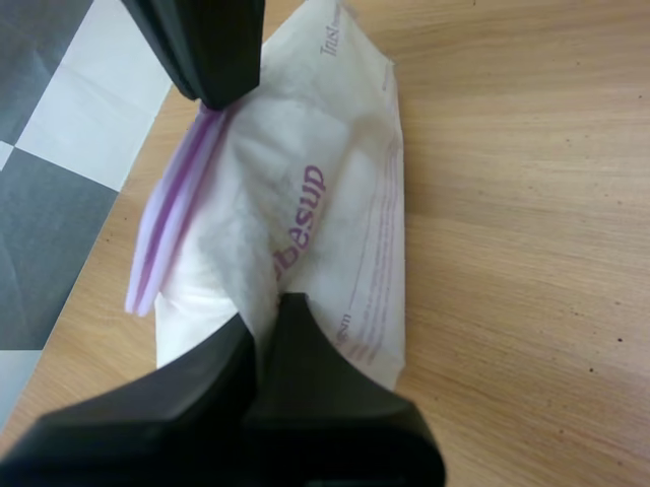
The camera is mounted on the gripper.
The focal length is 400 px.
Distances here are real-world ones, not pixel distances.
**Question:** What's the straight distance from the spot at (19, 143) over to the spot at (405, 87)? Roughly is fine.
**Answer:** 0.30 meters.

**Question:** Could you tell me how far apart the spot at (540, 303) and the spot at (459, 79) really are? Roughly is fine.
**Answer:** 0.13 meters.

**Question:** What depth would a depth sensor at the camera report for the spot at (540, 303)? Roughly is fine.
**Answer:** 0.15 meters.

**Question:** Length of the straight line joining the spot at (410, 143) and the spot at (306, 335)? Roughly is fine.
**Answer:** 0.14 meters.

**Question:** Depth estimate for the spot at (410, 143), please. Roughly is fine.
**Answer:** 0.21 meters.

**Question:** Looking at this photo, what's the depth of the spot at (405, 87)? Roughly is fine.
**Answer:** 0.23 meters.

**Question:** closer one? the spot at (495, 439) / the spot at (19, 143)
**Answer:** The spot at (495, 439).

